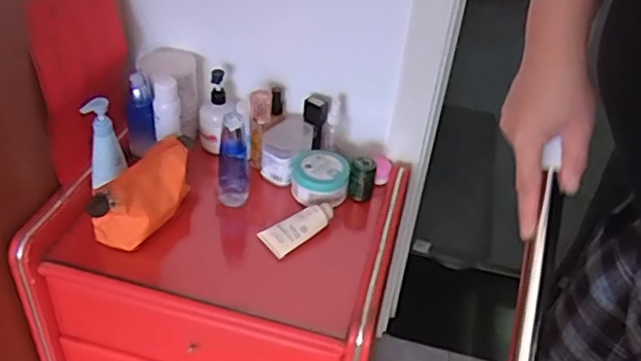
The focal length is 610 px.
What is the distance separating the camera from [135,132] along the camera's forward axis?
1.004 m

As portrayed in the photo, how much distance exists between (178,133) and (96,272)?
0.909ft

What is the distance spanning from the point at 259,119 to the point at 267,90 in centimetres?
5.2

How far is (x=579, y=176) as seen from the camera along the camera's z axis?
0.496 m

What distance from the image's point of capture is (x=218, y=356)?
894 mm

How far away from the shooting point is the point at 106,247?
2.992ft

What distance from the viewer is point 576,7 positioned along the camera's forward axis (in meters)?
0.454

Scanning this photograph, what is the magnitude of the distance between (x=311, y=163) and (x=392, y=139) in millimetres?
149

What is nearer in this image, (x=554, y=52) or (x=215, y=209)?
(x=554, y=52)

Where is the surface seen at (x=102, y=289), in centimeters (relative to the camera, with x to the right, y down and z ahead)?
(-31.0, 15.5, 86.9)

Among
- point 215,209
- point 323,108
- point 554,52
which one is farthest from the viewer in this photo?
point 215,209

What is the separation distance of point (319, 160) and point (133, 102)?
1.035 ft

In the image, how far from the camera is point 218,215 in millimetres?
1190

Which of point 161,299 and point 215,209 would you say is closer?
point 161,299

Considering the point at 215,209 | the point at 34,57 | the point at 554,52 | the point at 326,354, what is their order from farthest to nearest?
the point at 215,209, the point at 34,57, the point at 326,354, the point at 554,52

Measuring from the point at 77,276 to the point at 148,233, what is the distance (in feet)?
0.376

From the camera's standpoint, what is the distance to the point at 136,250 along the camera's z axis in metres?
0.910

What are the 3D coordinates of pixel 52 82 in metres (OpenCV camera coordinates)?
(-0.423, -0.154, 0.963)

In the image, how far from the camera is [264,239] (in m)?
0.942

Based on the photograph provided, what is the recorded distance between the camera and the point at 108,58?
1.048 meters

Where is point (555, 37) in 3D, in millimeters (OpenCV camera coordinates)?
(179, -109, 466)

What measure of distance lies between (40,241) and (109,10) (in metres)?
0.399

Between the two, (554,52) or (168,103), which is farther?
(168,103)
